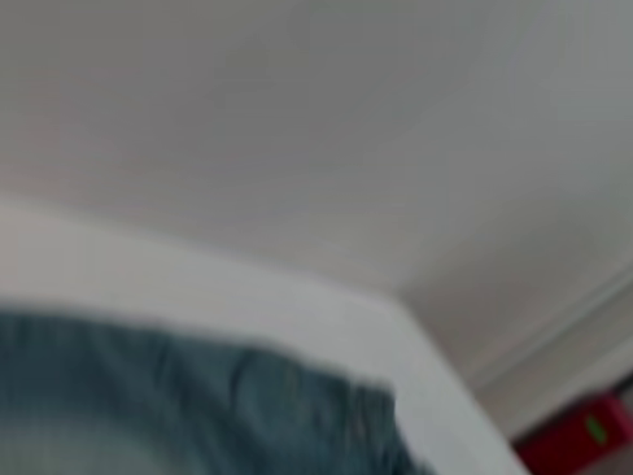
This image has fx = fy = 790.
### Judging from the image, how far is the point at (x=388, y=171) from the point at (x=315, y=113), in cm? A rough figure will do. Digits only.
14

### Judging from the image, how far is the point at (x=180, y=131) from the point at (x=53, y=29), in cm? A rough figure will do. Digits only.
13

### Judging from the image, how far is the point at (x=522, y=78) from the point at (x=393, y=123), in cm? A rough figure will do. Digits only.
14

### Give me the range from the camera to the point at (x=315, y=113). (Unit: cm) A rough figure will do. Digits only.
59

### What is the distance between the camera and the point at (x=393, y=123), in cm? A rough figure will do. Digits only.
65

